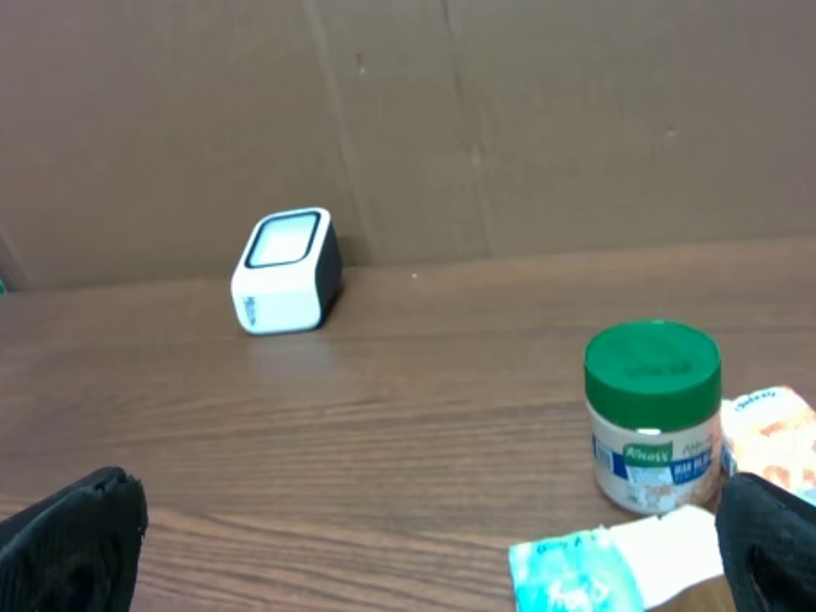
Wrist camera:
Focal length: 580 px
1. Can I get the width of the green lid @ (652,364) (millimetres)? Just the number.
61
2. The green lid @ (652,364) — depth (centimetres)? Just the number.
28.2
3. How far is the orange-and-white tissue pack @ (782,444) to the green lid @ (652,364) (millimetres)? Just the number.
85
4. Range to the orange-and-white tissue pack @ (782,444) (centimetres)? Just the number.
29.5
